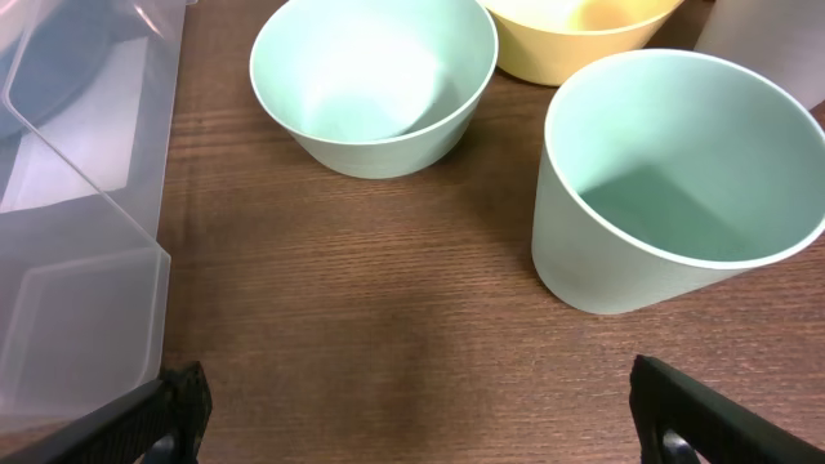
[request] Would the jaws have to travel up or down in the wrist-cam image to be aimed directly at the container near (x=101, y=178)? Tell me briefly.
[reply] Up.
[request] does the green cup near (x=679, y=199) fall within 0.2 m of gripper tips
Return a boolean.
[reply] True
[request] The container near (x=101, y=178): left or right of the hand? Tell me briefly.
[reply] It's left for the container near (x=101, y=178).
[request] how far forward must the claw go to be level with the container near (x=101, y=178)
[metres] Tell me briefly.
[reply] 0.114 m or so.
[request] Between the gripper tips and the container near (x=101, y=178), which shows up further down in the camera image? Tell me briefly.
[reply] The gripper tips are further down in the camera image.
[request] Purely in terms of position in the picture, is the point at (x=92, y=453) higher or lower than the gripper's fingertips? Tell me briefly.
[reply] The point at (x=92, y=453) is lower in the picture.
